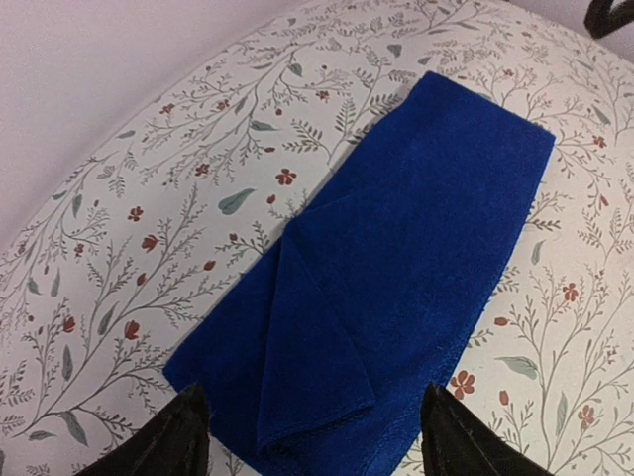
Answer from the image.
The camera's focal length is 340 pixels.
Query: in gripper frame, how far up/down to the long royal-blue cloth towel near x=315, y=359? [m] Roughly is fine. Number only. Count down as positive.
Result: 0.06
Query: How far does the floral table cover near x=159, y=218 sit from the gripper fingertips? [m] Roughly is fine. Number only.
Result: 0.23
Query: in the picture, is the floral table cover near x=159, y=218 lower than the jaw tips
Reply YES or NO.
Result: NO.
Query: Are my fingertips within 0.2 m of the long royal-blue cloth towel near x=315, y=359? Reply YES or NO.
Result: YES.
